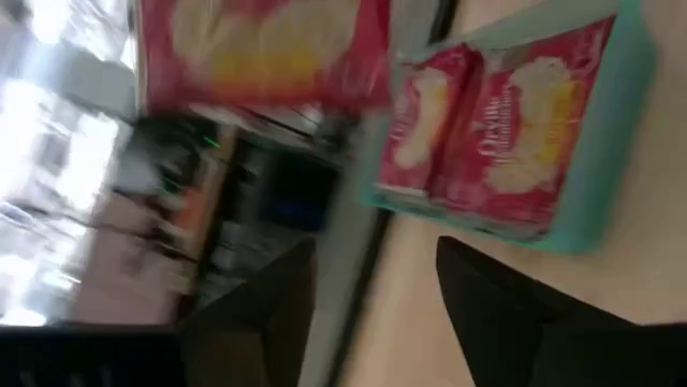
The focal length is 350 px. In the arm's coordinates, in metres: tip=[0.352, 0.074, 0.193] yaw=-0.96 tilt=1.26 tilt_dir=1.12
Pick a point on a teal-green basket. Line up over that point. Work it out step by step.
Teal-green basket: pixel (556, 16)
Going straight down, the gripper lands at: (663, 342)
Error right in the picture ≈ 0.056 m (as if seen from straight overhead; perspective puts the point's pixel left of the landing spot)
Error up in the picture ≈ 0.210 m
Picture right, in the arm's axes = (cos(yaw), sin(yaw)) = (cos(-0.96), sin(-0.96)) = (0.574, -0.819)
Picture up, in the arm's axes = (-sin(yaw), cos(yaw)) = (0.819, 0.574)
Move = error right · picture right + error up · picture up = 0.056 · (0.574, -0.819) + 0.210 · (0.819, 0.574) = (0.204, 0.075) m
New position = tip + move = (0.352, 0.074) + (0.204, 0.075) = (0.556, 0.149) m
Length of the move = √(0.204² + 0.075²) = 0.217 m
Lined up before moving (within 0.02 m)? 0.217 ≥ 0.02, so no
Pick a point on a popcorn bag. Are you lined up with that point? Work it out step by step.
Popcorn bag: pixel (519, 134)
Going straight down, the gripper lands at: (663, 342)
Error right in the picture ≈ -0.009 m
Error up in the picture ≈ 0.150 m
Picture right, in the arm's axes = (cos(yaw), sin(yaw)) = (cos(-0.96), sin(-0.96)) = (0.574, -0.819)
Picture up, in the arm's axes = (-sin(yaw), cos(yaw)) = (0.819, 0.574)
Move = error right · picture right + error up · picture up = -0.009 · (0.574, -0.819) + 0.150 · (0.819, 0.574) = (0.118, 0.093) m
New position = tip + move = (0.352, 0.074) + (0.118, 0.093) = (0.470, 0.167) m
Length of the move = √(0.118² + 0.093²) = 0.150 m
Lined up (within 0.02 m)? 0.150 ≥ 0.02, so no
